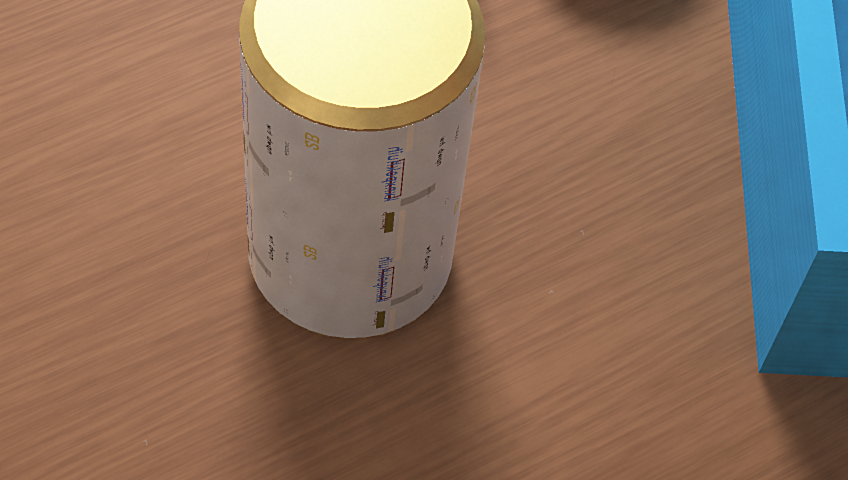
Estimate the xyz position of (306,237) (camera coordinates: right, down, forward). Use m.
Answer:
(-0.034, -0.001, 0.507)

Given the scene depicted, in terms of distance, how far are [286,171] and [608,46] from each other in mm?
182

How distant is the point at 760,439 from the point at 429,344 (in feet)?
0.352

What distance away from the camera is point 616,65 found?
62.1 cm

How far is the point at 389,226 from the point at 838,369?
15.9 centimetres

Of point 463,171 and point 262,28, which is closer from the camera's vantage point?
point 262,28

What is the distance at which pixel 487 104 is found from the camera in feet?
1.997

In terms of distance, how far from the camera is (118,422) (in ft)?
1.762

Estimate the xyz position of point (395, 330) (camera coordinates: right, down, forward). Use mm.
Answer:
(-9, 28, 555)

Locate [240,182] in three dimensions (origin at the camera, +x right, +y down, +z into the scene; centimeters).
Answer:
(-6.1, -1.9, 58.6)

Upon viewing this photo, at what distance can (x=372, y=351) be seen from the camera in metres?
0.555

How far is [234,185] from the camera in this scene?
0.585m

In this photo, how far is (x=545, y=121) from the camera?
0.607 metres

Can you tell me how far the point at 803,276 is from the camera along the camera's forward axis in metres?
0.511

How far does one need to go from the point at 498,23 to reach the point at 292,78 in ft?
0.603

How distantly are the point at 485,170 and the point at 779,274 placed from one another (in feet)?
0.358

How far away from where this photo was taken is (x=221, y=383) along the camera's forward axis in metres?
0.546

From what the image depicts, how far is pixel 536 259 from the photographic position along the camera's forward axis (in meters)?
0.577

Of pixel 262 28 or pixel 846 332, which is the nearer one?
pixel 262 28

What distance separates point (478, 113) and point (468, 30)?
0.137 metres
